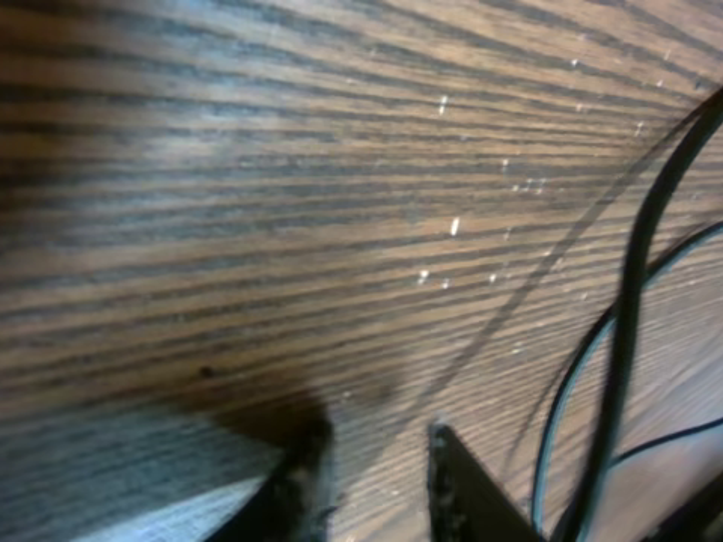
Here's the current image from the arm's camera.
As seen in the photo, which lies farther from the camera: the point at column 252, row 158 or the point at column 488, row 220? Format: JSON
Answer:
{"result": "point at column 488, row 220"}
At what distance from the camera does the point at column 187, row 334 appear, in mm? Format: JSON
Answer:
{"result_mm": 69}
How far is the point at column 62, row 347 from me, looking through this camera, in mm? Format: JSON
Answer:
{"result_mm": 61}
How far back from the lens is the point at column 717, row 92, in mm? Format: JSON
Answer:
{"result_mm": 116}
